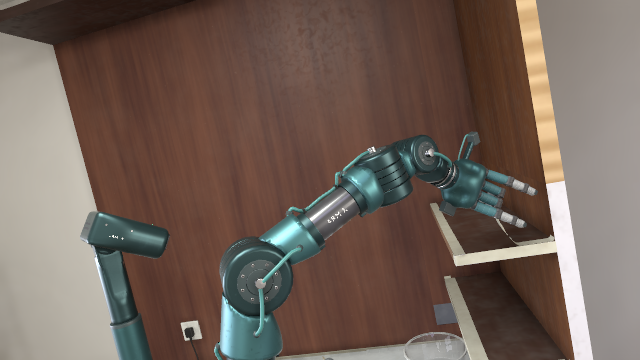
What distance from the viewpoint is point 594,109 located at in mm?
1373

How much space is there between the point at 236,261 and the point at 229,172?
1.08 meters

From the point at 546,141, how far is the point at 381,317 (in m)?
1.02

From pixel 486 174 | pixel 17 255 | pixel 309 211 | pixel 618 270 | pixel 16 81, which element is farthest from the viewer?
pixel 17 255

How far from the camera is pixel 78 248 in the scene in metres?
1.83

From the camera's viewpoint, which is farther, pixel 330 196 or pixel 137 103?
pixel 137 103

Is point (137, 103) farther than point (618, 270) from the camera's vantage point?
Yes

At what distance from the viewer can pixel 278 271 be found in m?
0.60

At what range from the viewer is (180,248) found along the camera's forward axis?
5.615ft

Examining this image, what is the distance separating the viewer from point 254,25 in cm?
153.0

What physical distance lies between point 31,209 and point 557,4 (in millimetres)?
2332

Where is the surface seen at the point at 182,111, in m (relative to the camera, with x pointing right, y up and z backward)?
(-0.565, 0.281, -1.629)

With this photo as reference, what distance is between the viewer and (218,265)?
5.540 feet

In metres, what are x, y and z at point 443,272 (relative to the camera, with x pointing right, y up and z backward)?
(0.473, -0.354, -1.519)

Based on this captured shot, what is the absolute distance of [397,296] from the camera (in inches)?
61.57

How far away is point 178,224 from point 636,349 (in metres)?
1.83

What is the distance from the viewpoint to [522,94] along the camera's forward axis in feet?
2.85

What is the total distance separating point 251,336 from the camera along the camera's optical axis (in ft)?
1.94

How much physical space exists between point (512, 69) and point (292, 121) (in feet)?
2.78

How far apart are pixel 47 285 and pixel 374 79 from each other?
1.79m

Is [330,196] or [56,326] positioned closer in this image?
[330,196]

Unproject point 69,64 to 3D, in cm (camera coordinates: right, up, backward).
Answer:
(-107.1, 49.4, -169.5)

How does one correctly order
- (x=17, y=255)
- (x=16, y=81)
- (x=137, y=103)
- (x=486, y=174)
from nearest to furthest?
1. (x=486, y=174)
2. (x=137, y=103)
3. (x=16, y=81)
4. (x=17, y=255)
